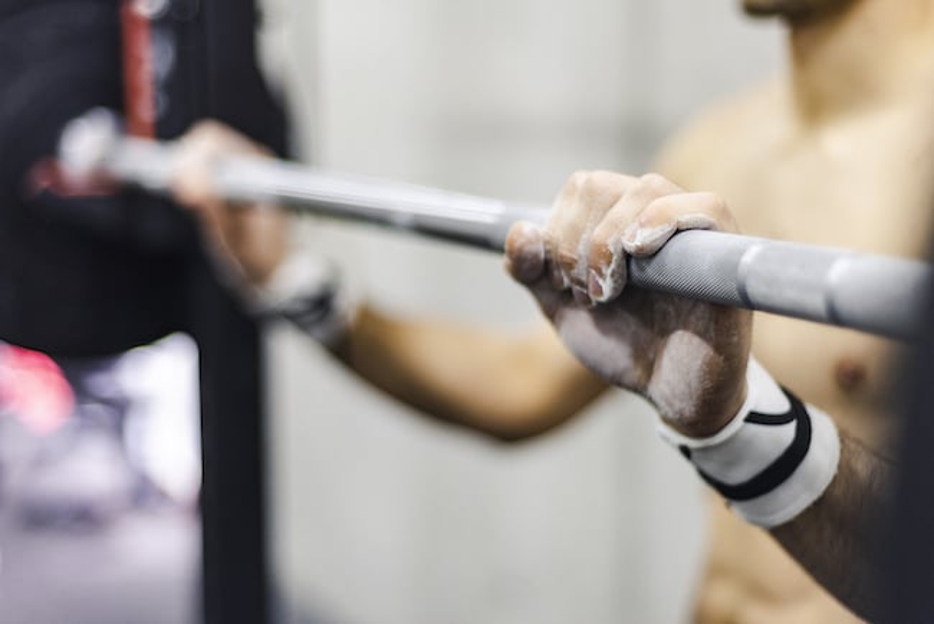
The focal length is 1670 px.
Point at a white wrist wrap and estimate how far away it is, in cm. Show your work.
Pixel: (766, 453)
Endpoints: (661, 436), (838, 456)
Size in pixels = √((838 - 661)² + (456 - 436)²) = 178 px
True size ≈ 9.0 cm
Distance from the camera = focal length × true size / size in pixels = 1670 × 9.0 / 178 = 84.4 cm
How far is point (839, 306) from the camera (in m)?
0.708
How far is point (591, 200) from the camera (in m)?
0.848
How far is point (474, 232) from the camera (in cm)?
96.8
